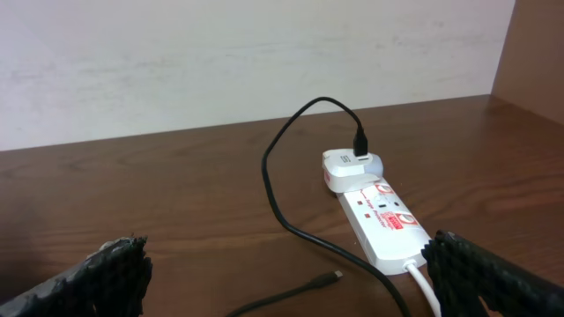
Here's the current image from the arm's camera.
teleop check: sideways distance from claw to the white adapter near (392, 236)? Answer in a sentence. Seen from the wrist camera, the white adapter near (392, 236) is offset from the fingertips by 11.2 cm right.
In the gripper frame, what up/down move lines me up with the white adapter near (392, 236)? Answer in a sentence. The up/down offset of the white adapter near (392, 236) from the tool axis, in the gripper's own frame, is 11.9 cm down.
